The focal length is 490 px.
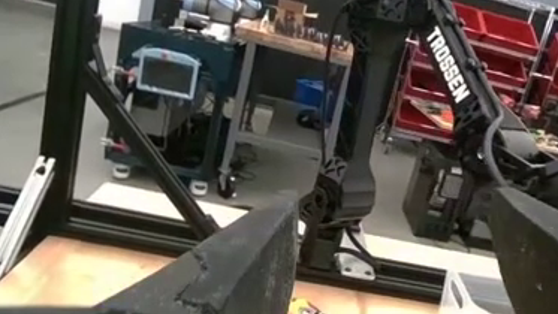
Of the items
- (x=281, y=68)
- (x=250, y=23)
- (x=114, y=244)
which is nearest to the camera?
(x=114, y=244)

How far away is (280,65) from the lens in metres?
3.562

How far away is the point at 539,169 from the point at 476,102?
0.090 metres

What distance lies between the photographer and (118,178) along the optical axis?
2.664m

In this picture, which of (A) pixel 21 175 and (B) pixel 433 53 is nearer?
(B) pixel 433 53

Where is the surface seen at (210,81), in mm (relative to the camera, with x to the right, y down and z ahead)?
(-362, -413, 2687)

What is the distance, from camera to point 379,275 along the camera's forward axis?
69.4 centimetres

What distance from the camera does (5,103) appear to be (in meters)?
3.465

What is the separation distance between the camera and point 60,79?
610 millimetres

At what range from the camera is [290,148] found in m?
3.022

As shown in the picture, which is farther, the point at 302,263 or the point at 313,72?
the point at 313,72

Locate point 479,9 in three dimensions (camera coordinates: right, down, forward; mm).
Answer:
(1836, -1350, 4166)

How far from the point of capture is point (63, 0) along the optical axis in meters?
0.577

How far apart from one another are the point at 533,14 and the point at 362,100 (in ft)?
14.493

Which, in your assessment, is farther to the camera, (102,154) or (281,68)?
(281,68)

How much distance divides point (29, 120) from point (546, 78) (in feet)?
13.337

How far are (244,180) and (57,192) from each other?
247.1 centimetres

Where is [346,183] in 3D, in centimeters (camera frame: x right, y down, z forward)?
(8.9, 3.4, 62.8)

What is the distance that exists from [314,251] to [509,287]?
592 mm

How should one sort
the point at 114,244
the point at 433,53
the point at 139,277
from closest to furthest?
the point at 433,53 < the point at 139,277 < the point at 114,244

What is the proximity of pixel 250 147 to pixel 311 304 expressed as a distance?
301.0cm

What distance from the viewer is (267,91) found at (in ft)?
11.895

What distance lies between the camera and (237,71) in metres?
2.774
